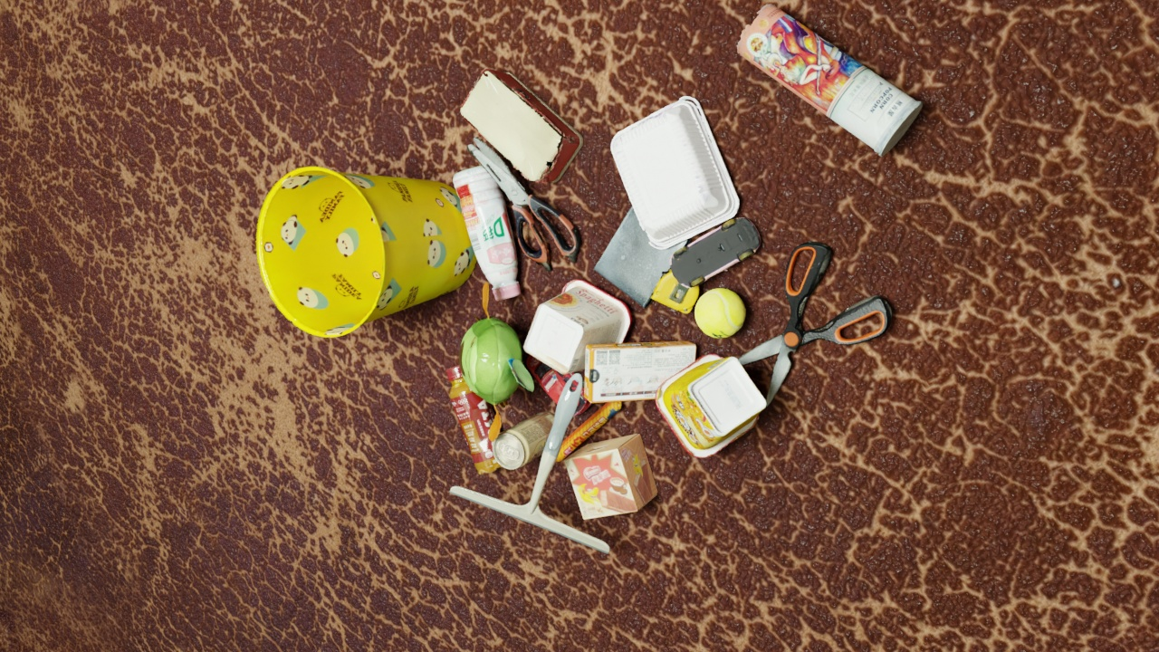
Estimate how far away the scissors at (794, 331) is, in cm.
106.2
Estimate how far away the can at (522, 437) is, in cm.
123.8
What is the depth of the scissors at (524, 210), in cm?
119.7
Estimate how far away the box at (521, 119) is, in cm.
117.3
